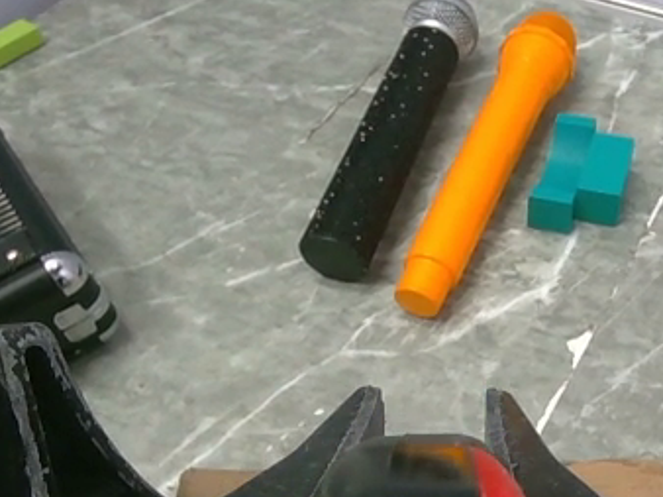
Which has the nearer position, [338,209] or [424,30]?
[338,209]

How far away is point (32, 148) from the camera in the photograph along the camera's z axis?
0.556 meters

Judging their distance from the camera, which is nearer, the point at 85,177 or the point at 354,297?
the point at 354,297

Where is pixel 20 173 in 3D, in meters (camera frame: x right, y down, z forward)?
(-0.162, -0.038, 0.445)

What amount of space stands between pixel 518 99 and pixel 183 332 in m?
0.236

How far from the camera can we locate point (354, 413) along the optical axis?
0.435 feet

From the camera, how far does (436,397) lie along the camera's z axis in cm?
37.6

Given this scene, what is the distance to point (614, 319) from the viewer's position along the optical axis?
38.8 cm

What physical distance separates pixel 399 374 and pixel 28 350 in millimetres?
255

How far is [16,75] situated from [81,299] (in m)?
0.283

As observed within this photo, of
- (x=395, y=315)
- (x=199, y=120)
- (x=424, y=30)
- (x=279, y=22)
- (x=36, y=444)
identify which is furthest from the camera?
(x=279, y=22)

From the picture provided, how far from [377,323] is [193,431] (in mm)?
107

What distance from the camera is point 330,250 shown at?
0.416 m

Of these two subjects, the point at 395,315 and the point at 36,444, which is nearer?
the point at 36,444

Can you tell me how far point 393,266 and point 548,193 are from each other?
0.315 ft

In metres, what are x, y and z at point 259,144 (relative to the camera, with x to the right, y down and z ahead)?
(-0.044, -0.067, 0.524)

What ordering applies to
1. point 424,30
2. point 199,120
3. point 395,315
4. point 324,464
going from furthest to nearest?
point 199,120 > point 424,30 > point 395,315 > point 324,464

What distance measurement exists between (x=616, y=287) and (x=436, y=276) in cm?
10.1

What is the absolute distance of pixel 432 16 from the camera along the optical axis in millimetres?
512

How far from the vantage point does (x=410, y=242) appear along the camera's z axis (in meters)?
0.447

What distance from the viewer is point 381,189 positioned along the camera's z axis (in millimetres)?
434

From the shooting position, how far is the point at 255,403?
1.289 ft

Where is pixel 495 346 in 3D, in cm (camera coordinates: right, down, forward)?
(8.4, 5.1, 38.9)
